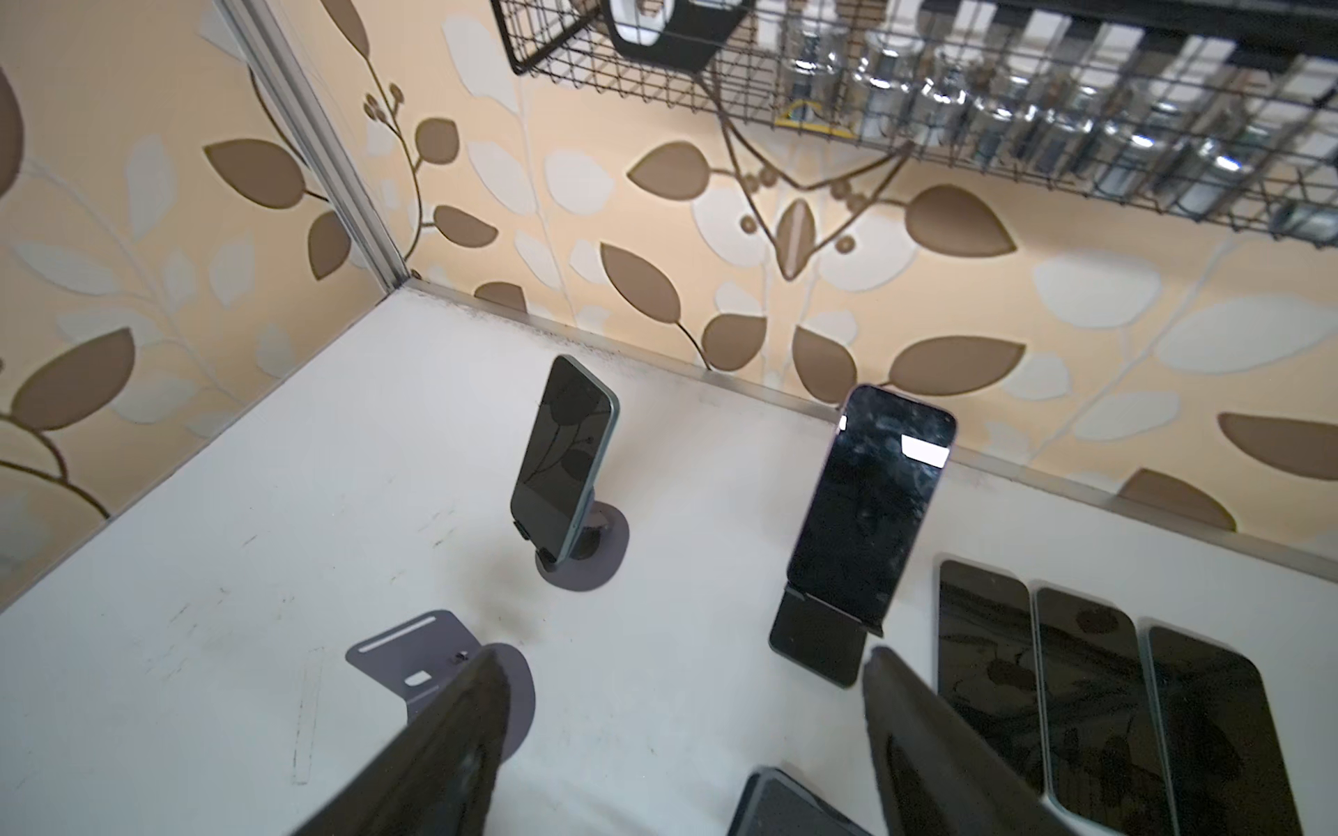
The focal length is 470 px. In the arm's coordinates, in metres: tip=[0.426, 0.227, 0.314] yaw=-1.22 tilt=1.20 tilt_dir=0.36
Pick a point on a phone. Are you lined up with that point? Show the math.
Phone: pixel (868, 507)
Where the gripper would land if lowered vertically: (688, 799)
Error right in the image ≈ 0.125 m
Error up in the image ≈ 0.137 m
Image right, in the arm's axes = (cos(yaw), sin(yaw)) = (cos(-1.22), sin(-1.22)) = (0.344, -0.939)
Image up, in the arm's axes = (-sin(yaw), cos(yaw)) = (0.939, 0.344)
Move = error right · image right + error up · image up = 0.125 · (0.344, -0.939) + 0.137 · (0.939, 0.344) = (0.172, -0.070) m
Target = tip + move = (0.426, 0.227) + (0.172, -0.070) = (0.598, 0.157) m
Distance to move = √(0.172² + (-0.070)²) = 0.186 m
Lined up (within 0.02 m)? 0.186 ≥ 0.02, so no
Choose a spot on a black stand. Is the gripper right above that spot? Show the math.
Black stand: pixel (817, 645)
Where the gripper would land if lowered vertically: (688, 799)
Error right in the image ≈ 0.104 m
Error up in the image ≈ 0.089 m
Image right, in the arm's axes = (cos(yaw), sin(yaw)) = (cos(-1.22), sin(-1.22)) = (0.344, -0.939)
Image up, in the arm's axes = (-sin(yaw), cos(yaw)) = (0.939, 0.344)
Move = error right · image right + error up · image up = 0.104 · (0.344, -0.939) + 0.089 · (0.939, 0.344) = (0.119, -0.067) m
Target = tip + move = (0.426, 0.227) + (0.119, -0.067) = (0.545, 0.160) m
Distance to move = √(0.119² + (-0.067)²) = 0.137 m
Lined up (within 0.02 m)? 0.137 ≥ 0.02, so no
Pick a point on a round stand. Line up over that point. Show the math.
Round stand: pixel (586, 568)
Where the gripper would land if lowered vertically: (688, 799)
Error right in the image ≈ -0.089 m
Error up in the image ≈ 0.153 m
Image right, in the arm's axes = (cos(yaw), sin(yaw)) = (cos(-1.22), sin(-1.22)) = (0.344, -0.939)
Image up, in the arm's axes = (-sin(yaw), cos(yaw)) = (0.939, 0.344)
Move = error right · image right + error up · image up = -0.089 · (0.344, -0.939) + 0.153 · (0.939, 0.344) = (0.113, 0.136) m
Target = tip + move = (0.426, 0.227) + (0.113, 0.136) = (0.539, 0.363) m
Distance to move = √(0.113² + 0.136²) = 0.177 m
Lined up before the move (within 0.02 m)? 0.177 ≥ 0.02, so no
